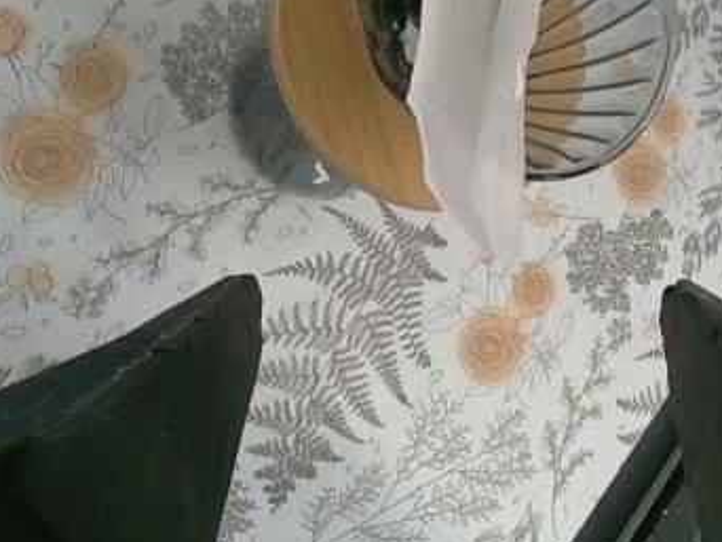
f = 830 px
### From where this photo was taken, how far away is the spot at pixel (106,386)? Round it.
10 cm

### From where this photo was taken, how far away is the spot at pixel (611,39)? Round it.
26 cm

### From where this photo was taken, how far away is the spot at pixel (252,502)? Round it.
40 cm

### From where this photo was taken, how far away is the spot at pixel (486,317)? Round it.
45 cm

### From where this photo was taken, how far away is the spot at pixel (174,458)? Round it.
11 cm

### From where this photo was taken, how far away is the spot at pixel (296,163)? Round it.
40 cm

